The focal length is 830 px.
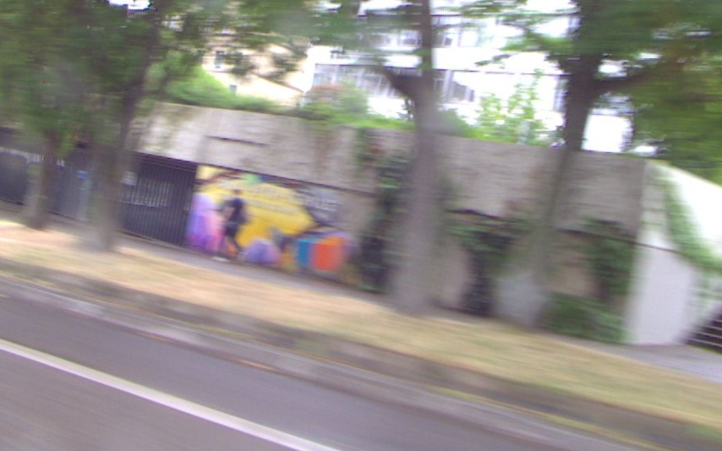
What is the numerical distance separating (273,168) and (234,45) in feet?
21.5

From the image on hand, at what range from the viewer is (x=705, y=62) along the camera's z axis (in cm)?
1065

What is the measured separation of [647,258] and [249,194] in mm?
10040

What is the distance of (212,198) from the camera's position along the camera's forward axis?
73.3 feet

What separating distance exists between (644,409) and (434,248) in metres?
3.35

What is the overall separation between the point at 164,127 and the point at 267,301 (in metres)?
14.8

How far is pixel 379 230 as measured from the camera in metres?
18.9

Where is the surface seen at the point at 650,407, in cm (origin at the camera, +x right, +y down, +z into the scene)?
(240, 146, 721)

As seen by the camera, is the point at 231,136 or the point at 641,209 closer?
the point at 641,209

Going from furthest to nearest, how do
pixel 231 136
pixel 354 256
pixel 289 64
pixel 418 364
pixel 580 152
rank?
pixel 231 136
pixel 354 256
pixel 289 64
pixel 580 152
pixel 418 364

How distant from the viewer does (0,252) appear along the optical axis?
11161 mm

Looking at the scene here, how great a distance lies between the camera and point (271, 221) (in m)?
21.1

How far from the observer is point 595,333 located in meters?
15.9

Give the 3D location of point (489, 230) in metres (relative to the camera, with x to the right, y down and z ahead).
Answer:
(2.61, 0.09, 17.39)

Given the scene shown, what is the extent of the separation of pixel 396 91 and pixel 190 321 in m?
3.62

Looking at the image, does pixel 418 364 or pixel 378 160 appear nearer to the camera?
pixel 418 364

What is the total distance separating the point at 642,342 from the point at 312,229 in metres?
7.96

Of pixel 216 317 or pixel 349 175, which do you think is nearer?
pixel 216 317

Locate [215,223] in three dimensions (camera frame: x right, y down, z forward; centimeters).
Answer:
(-395, -6, 2219)

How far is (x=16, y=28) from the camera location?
1199 centimetres

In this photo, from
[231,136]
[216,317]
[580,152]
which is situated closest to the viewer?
[216,317]

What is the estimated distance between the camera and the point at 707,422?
6970 millimetres

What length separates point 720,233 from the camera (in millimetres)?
18345
